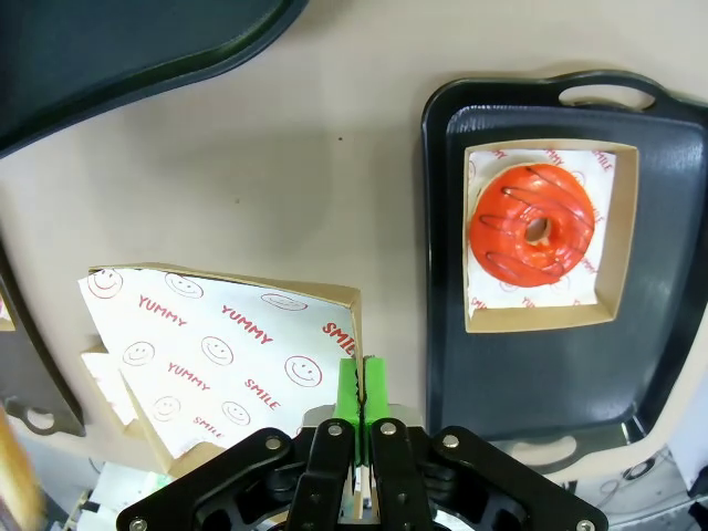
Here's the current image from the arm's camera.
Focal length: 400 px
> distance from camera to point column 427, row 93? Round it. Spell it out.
Twenty-six centimetres
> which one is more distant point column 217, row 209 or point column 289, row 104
Point column 217, row 209
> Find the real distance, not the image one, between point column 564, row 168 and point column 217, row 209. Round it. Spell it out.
Twenty-seven centimetres
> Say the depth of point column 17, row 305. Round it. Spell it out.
Thirty-seven centimetres
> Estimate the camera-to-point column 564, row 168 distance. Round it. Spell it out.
Twenty-six centimetres
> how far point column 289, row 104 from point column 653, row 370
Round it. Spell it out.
Forty-six centimetres
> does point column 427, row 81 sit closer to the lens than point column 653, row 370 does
Yes
